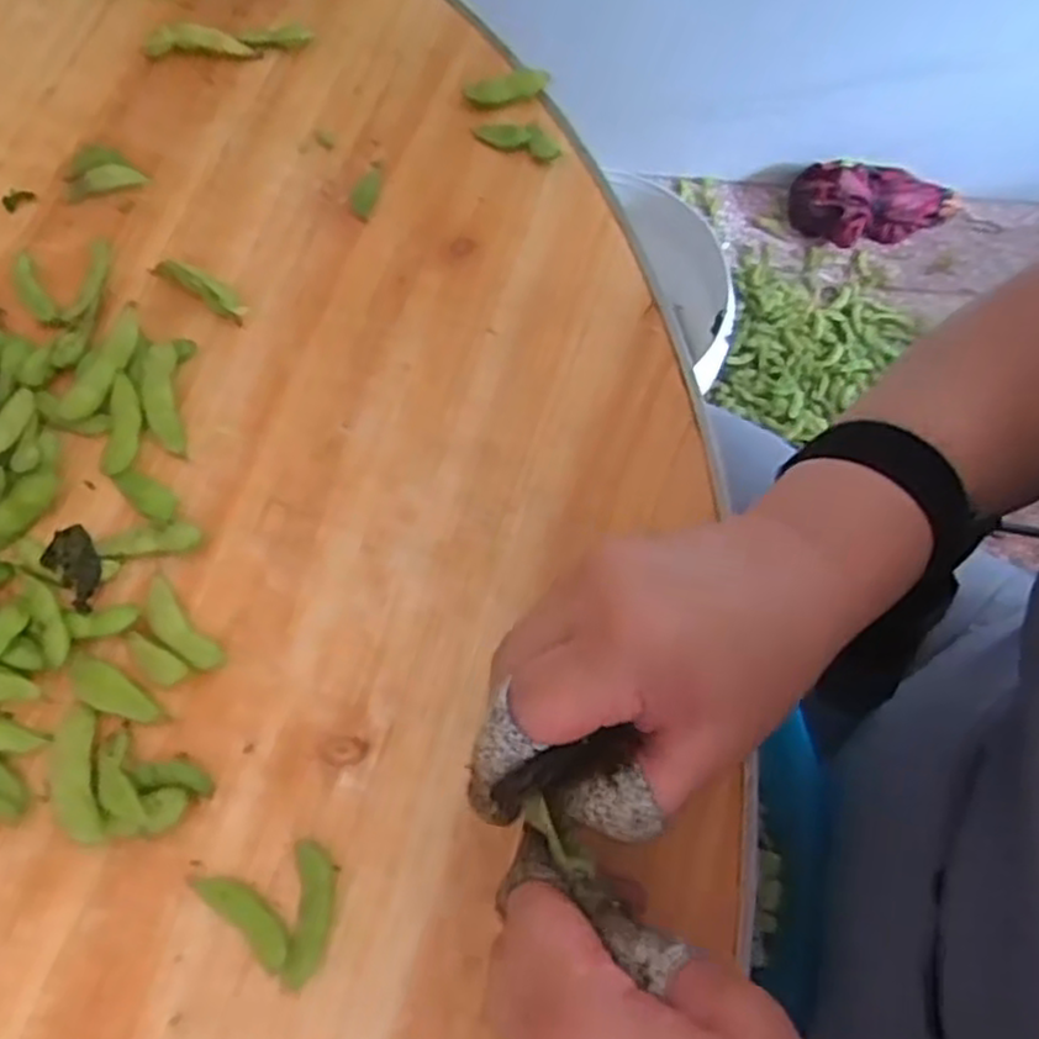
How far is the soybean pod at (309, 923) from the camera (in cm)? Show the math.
Edge pixels: (313, 839), (296, 990)
Actual size ~ 5.4 cm
Size in pixels = sqrt((313 - 296)**2 + (990 - 839)**2) = 152 px
Focal length ~ 880 px
Distance from the camera = focal length * actual size / size in pixels = 880 * 5.4 / 152 = 31.3 cm
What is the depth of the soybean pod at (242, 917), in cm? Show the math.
Edge pixels: (196, 877), (281, 973)
Actual size ~ 4.5 cm
Size in pixels = sqrt((281 - 196)**2 + (973 - 877)**2) = 128 px
Distance from the camera = focal length * actual size / size in pixels = 880 * 4.5 / 128 = 30.9 cm
